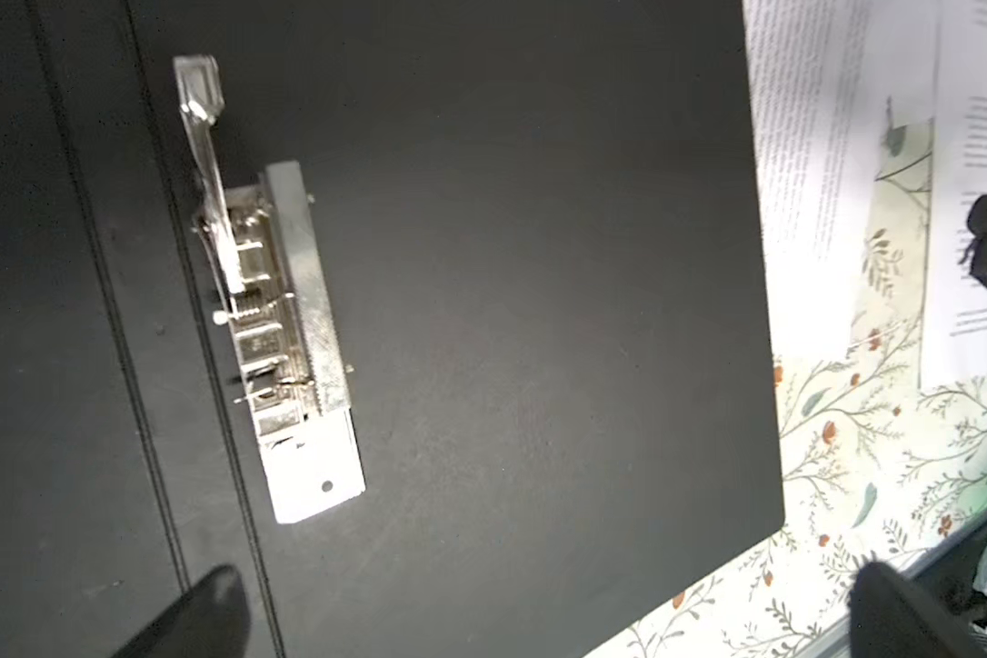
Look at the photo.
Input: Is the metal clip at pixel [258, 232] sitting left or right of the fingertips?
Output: I'd say left.
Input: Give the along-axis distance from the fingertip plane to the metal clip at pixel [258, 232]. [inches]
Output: Close to 4.3 in.
